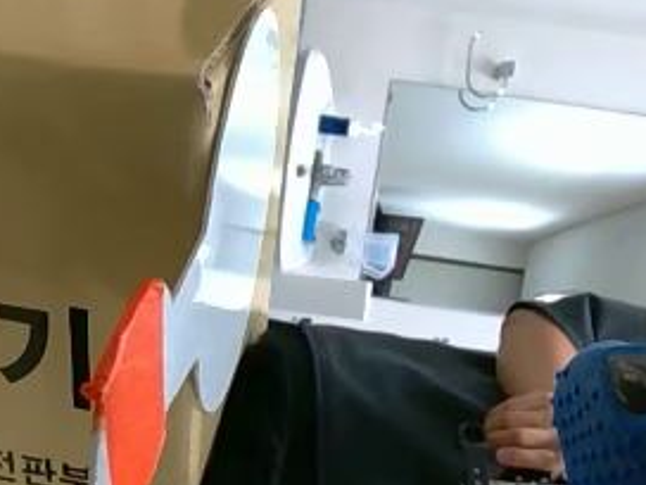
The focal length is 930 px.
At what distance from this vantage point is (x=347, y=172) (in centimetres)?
268.6

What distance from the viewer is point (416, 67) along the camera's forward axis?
278.4 cm

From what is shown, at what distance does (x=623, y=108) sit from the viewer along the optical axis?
2738mm

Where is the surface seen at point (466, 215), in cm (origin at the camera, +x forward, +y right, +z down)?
(289.8, 43.4, -7.8)

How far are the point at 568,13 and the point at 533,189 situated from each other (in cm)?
50.3

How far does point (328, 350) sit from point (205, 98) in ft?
3.25

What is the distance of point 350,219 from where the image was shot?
8.765 feet

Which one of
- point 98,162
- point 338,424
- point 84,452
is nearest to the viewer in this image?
point 98,162

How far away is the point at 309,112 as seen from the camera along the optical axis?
241.6 centimetres

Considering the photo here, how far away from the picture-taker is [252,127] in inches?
6.18

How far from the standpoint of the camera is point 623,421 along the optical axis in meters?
0.10

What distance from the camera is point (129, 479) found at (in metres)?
0.10

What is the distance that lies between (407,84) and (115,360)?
275.8 cm

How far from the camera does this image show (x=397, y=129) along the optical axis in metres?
2.83

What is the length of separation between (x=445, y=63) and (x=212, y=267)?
8.906ft

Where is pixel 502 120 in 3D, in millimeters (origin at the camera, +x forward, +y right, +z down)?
(2804, 518, -350)

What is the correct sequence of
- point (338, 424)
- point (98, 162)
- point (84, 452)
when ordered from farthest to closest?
point (338, 424) → point (84, 452) → point (98, 162)

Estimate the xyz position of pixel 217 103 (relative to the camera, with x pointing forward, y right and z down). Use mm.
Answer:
(131, -15, -19)

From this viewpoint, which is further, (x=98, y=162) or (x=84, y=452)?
(x=84, y=452)

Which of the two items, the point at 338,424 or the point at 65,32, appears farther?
the point at 338,424

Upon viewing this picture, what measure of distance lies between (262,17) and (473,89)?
267.4 cm
